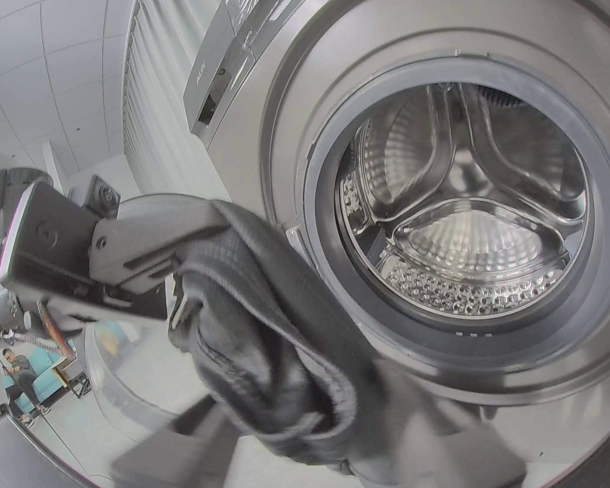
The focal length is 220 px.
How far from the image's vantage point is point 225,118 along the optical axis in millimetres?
285

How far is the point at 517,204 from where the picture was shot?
1.042 feet

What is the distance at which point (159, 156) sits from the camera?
2.029 m

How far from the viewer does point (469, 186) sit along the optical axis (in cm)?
37.0

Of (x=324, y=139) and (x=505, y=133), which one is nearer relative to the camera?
(x=324, y=139)

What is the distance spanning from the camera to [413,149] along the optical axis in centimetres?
42.0

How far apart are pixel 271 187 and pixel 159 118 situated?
2.107 m

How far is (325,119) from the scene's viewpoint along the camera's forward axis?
0.641 ft

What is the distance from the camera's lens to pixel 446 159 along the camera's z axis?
374 millimetres

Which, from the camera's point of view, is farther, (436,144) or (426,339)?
(436,144)

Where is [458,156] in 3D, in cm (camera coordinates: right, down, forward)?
(29.1, -16.8, 35.7)

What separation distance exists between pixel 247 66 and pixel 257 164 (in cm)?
12.6

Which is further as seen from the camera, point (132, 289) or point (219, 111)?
point (219, 111)

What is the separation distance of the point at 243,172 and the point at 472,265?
19.68 inches

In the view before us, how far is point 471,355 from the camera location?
213 millimetres

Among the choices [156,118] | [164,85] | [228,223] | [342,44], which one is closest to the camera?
[228,223]

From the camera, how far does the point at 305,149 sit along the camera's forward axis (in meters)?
0.236

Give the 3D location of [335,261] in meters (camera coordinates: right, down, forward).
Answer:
(0.043, 0.024, 0.315)

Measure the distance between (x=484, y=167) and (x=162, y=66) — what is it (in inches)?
80.63

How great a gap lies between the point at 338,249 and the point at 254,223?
0.238m

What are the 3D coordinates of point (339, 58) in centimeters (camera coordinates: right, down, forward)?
(2.9, -16.2, 15.9)

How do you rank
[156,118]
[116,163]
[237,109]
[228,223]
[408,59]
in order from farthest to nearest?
[116,163] > [156,118] > [237,109] > [408,59] > [228,223]

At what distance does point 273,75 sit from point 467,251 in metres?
0.494
